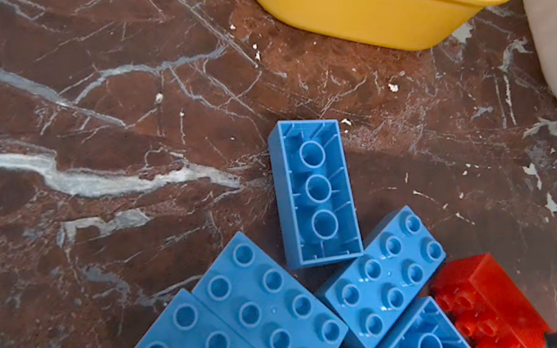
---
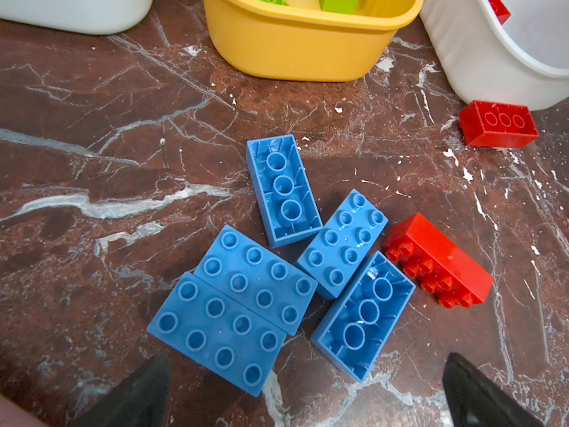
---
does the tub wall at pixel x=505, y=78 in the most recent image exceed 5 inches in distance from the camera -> yes
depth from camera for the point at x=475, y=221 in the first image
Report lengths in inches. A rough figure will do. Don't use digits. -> ten inches
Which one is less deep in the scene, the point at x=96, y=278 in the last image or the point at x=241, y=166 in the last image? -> the point at x=96, y=278 in the last image
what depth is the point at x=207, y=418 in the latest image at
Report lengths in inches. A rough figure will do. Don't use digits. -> six inches
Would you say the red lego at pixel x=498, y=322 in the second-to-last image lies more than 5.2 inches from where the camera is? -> yes
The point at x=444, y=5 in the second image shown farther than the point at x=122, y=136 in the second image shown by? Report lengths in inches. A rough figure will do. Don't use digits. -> two inches
